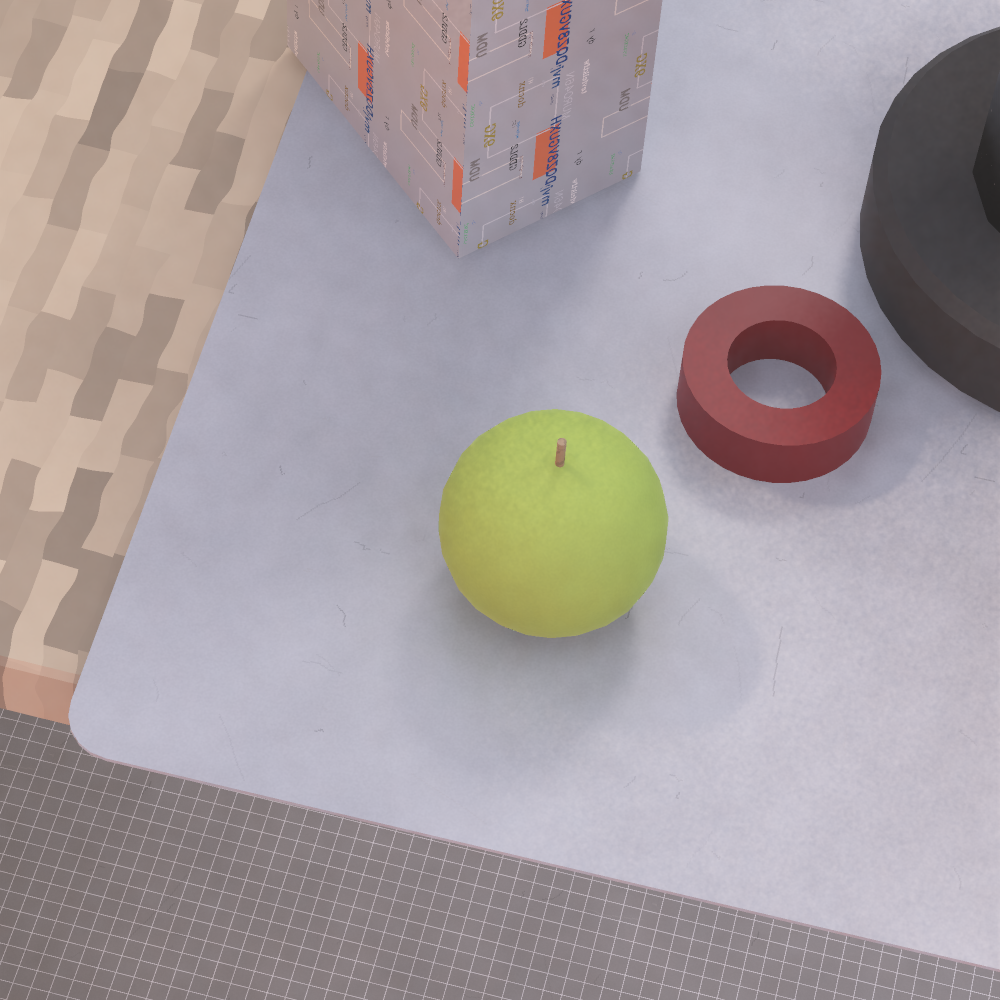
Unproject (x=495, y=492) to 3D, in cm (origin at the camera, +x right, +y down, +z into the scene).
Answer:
(-0.1, -0.2, 79.8)

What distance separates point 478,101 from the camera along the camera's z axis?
0.85 meters

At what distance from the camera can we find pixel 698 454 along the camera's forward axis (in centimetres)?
87.4

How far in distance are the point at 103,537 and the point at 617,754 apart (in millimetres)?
160

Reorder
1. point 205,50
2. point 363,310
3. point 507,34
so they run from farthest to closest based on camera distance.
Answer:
point 205,50
point 363,310
point 507,34

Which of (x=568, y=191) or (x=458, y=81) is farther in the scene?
(x=568, y=191)

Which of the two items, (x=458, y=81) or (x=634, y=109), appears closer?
(x=458, y=81)

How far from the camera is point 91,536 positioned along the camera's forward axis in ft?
2.79

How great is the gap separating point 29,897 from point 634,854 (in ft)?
2.93

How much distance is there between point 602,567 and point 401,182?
18.0 cm

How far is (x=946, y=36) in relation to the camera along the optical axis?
971 millimetres

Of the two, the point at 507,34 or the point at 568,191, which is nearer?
the point at 507,34

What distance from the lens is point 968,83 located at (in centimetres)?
91.3

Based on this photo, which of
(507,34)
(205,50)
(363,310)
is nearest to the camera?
(507,34)

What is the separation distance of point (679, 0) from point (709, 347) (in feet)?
0.51

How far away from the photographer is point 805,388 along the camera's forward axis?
2.917ft

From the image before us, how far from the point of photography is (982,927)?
79.2 centimetres

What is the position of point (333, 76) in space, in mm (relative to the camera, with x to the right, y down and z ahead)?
(-52, -132, 932)

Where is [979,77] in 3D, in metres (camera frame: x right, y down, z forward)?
(0.146, -0.129, 0.915)

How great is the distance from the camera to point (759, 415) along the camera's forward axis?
85.9 cm

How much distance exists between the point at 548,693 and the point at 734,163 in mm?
202

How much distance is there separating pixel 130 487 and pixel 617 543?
0.15 m

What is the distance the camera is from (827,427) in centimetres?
85.8
